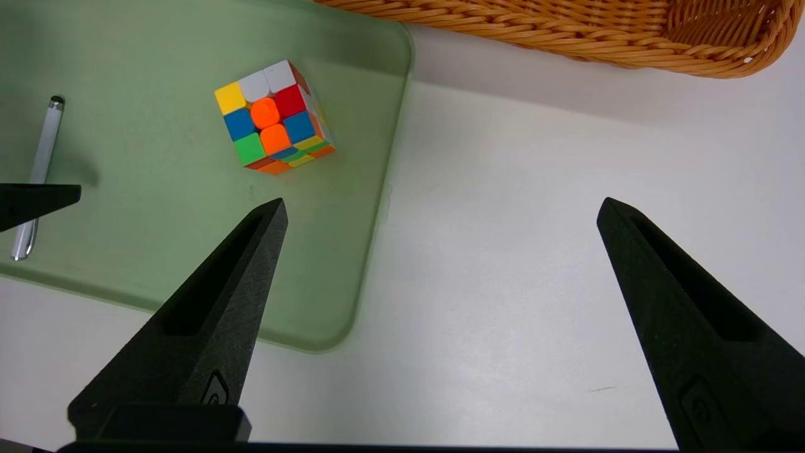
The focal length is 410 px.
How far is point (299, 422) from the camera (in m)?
0.331
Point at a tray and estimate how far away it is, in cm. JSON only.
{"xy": [138, 57], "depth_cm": 33.2}
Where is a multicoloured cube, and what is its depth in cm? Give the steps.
Location: (269, 107)
Edges: (255, 72), (293, 167)
Size in pixels = √((293 − 255)² + (167 − 72)²) = 102 px
True size ≈ 7.0 cm
Distance = focal length × true size / size in pixels = 410 × 7.0 / 102 = 28.1 cm
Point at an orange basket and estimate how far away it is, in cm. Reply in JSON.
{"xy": [731, 44], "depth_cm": 23.9}
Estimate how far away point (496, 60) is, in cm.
31.8
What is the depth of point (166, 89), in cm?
33.2
